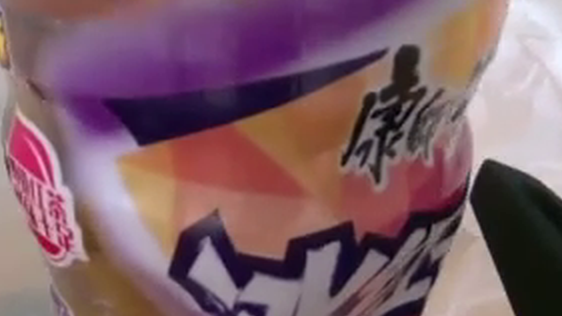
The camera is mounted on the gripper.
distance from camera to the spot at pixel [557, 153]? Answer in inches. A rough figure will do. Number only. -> 7
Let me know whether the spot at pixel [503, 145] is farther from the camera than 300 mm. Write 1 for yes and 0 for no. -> 0
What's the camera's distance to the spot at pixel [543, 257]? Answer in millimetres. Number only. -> 107
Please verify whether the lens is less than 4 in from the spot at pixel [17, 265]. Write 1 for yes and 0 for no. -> 0
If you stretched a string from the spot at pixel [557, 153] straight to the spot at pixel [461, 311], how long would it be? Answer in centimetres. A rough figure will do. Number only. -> 6
